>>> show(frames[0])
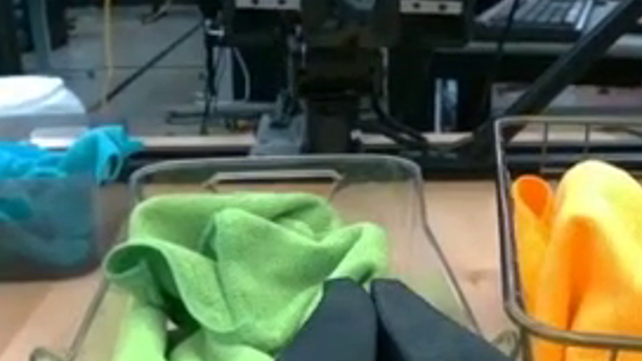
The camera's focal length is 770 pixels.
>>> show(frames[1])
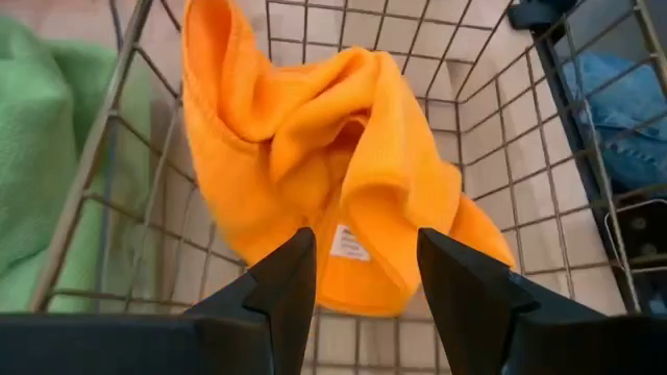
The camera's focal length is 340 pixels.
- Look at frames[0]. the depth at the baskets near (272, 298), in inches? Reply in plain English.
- The picture puts the baskets near (272, 298) at a depth of 14.2 in.
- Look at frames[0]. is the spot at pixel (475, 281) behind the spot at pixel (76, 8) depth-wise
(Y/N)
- N.
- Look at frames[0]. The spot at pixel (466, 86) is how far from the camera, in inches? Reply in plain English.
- By my estimate, the spot at pixel (466, 86) is 47.5 in from the camera.
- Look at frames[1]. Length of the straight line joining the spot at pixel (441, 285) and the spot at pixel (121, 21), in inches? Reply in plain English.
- Between the spot at pixel (441, 285) and the spot at pixel (121, 21), the distance is 12.7 in.
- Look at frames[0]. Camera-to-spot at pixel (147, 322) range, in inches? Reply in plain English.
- The range from the camera to the spot at pixel (147, 322) is 13.2 in.
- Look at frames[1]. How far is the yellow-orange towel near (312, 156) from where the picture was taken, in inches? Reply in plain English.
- The range from the camera to the yellow-orange towel near (312, 156) is 8.0 in.
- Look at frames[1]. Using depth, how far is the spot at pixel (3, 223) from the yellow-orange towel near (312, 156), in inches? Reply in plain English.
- The estimated distance from the yellow-orange towel near (312, 156) to the spot at pixel (3, 223) is 5.6 in.
